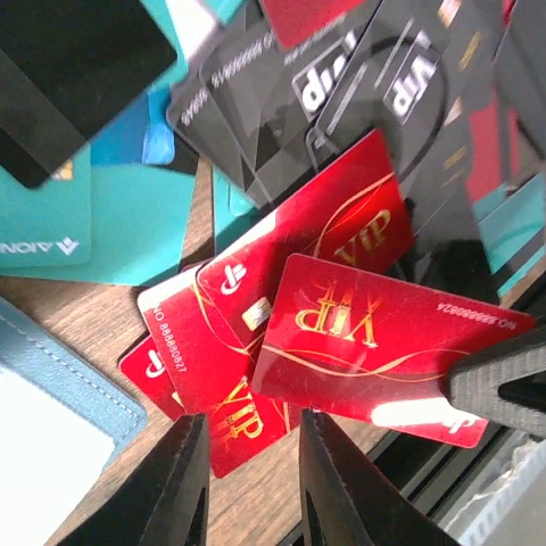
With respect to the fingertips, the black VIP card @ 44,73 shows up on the left side of the frame.
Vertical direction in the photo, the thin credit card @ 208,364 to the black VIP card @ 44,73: up.
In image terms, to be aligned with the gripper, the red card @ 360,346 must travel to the left.
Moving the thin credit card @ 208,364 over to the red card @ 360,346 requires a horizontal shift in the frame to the right.
